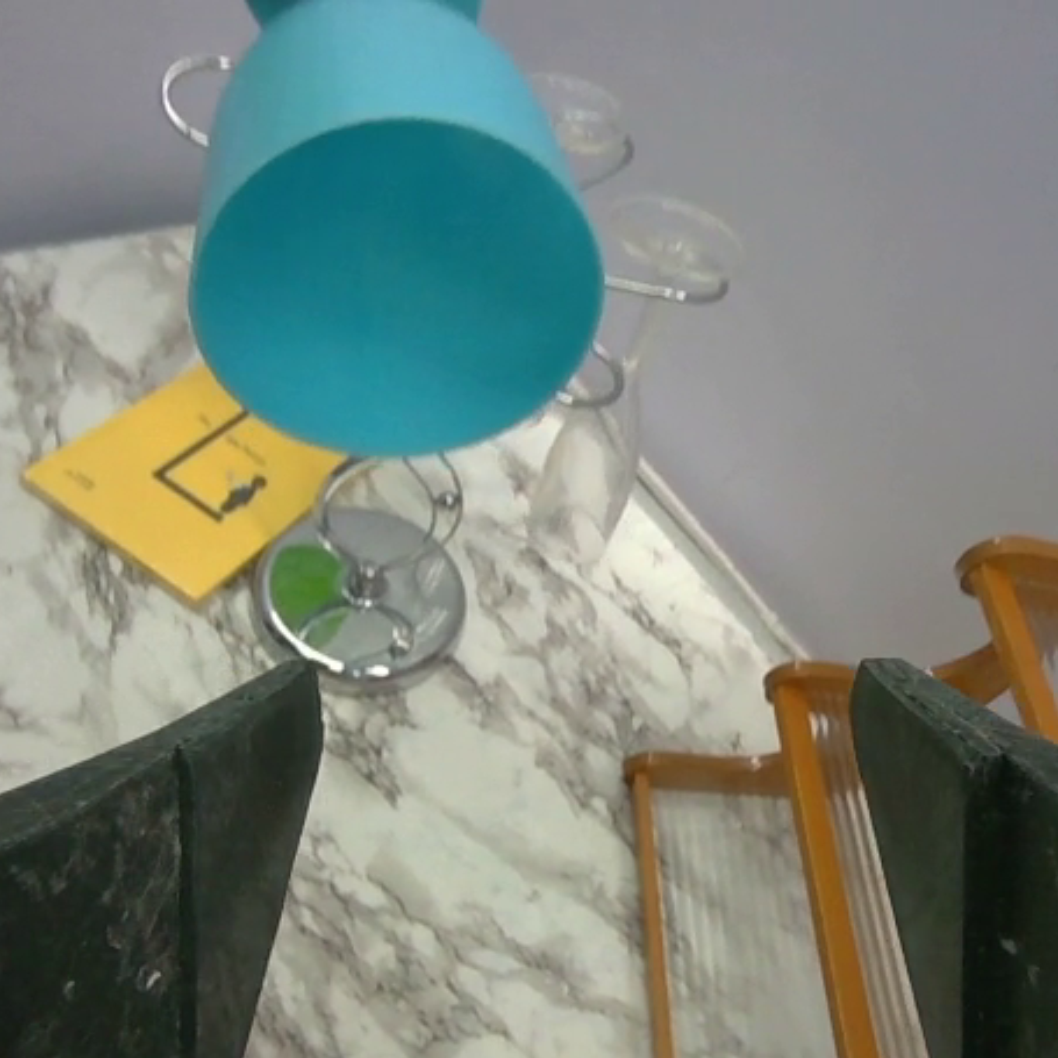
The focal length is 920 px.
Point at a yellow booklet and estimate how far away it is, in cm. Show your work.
Pixel: (184, 482)
Endpoints: (111, 419), (274, 536)
Size in the image = sqrt((274 - 111)^2 + (536 - 419)^2) = 201 px
Actual size: about 14.5 cm
Depth = focal length * actual size / size in the image = 920 * 14.5 / 201 = 66.4 cm
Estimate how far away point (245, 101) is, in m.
0.18
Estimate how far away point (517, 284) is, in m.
0.19
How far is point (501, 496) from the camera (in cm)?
75.9
